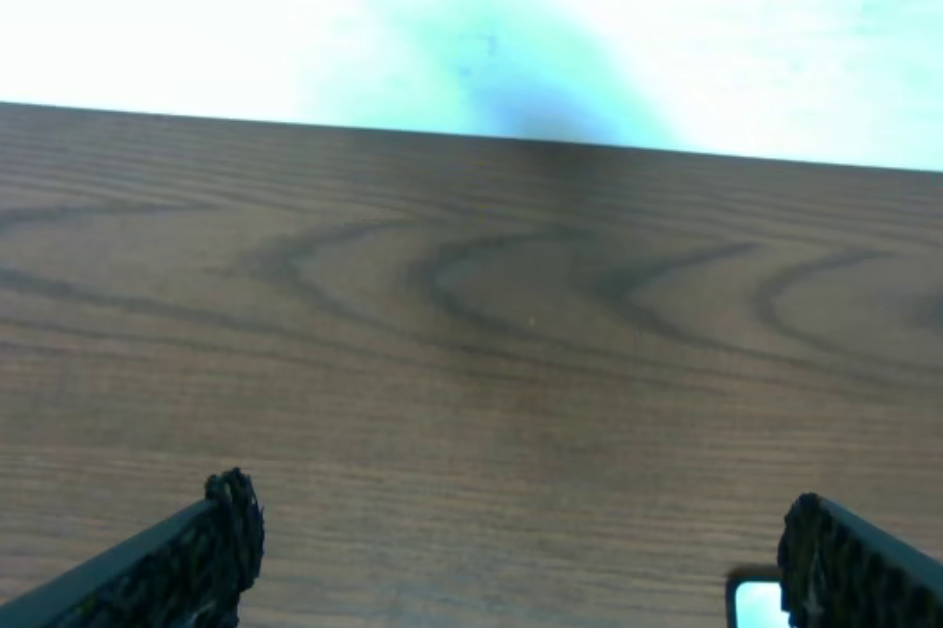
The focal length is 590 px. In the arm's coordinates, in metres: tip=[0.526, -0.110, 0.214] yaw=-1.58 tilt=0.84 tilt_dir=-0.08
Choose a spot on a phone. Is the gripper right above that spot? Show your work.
Phone: pixel (758, 621)
Where the gripper would land: (483, 549)
Offset right in the picture ≈ 0.133 m
Offset up in the picture ≈ -0.033 m
Picture right, in the arm's axes = (cos(yaw), sin(yaw)) = (cos(-1.58), sin(-1.58)) = (-0.009, -1.000)
Picture up, in the arm's axes = (-sin(yaw), cos(yaw)) = (1.000, -0.009)
Move = offset right * picture right + offset up * picture up = 0.133 * (-0.009, -1.000) + (-0.033) * (1.000, -0.009) = (-0.034, -0.133) m
New position = tip + move = (0.526, -0.110) + (-0.034, -0.133) = (0.492, -0.243) m
Length of the move = sqrt((-0.034)^2 + (-0.133)^2) = 0.137 m
Lined up (within 0.02 m)? 0.137 >= 0.02, so no
